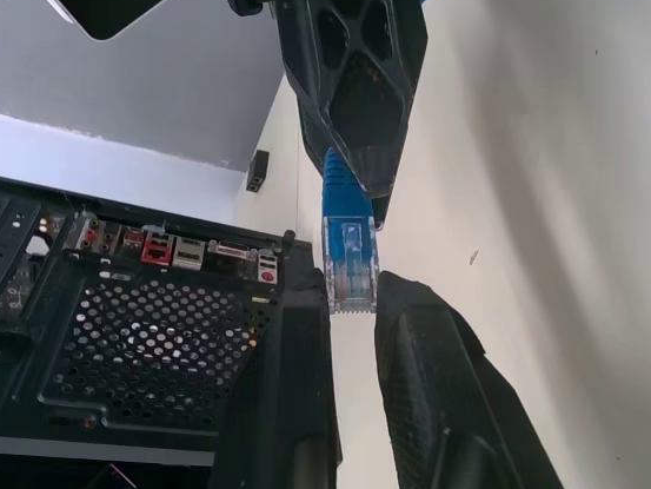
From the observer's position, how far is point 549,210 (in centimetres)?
15.1

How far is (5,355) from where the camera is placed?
23.7 centimetres

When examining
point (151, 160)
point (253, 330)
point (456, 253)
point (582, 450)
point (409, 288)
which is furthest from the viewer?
point (151, 160)

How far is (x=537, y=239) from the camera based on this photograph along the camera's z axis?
15.4 cm

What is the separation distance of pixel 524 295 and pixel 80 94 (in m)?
0.826

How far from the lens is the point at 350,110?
8.5cm

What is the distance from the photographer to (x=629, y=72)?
0.438ft

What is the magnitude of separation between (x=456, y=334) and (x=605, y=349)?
0.074 metres

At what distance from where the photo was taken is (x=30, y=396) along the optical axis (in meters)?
0.225

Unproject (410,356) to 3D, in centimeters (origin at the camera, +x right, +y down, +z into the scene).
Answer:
(1.3, 1.7, 7.1)

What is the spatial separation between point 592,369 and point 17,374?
25.7 cm

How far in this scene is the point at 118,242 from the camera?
1.057 feet

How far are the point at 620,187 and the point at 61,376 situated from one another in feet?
0.856

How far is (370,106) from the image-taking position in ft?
0.280

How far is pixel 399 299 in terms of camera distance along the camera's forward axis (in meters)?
0.082

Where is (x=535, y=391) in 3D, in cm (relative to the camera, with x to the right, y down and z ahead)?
(6.4, 4.5, 14.2)

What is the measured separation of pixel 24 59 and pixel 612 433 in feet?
2.855

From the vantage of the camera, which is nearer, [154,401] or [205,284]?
[154,401]

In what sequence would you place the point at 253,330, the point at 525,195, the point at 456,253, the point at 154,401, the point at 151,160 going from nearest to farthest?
the point at 525,195, the point at 456,253, the point at 154,401, the point at 253,330, the point at 151,160

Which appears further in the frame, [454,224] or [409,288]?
[454,224]

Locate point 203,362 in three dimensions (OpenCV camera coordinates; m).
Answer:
(-0.074, 0.071, 0.276)

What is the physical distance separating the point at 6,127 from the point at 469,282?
904 mm
